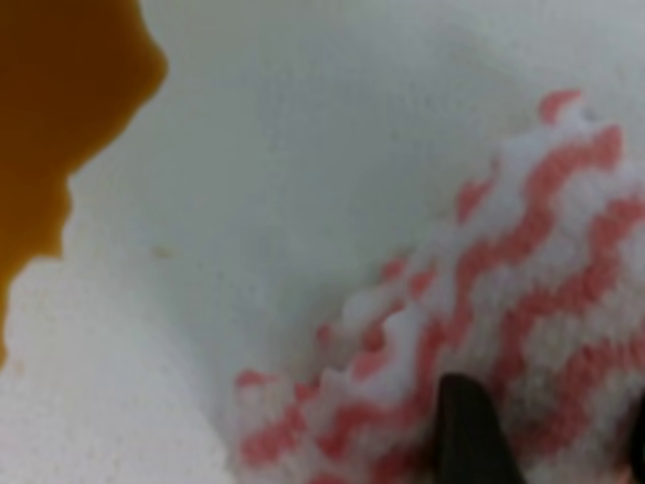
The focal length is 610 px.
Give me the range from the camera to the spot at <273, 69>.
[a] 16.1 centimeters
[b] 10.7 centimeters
a
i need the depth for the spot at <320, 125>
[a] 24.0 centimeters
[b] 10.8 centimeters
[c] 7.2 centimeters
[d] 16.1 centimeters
d
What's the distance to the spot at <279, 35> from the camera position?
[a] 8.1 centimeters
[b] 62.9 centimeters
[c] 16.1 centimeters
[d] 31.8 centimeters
c
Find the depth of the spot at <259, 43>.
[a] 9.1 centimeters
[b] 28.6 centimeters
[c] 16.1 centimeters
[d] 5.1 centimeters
c
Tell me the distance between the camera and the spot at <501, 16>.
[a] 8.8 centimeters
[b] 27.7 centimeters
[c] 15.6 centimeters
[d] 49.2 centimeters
c
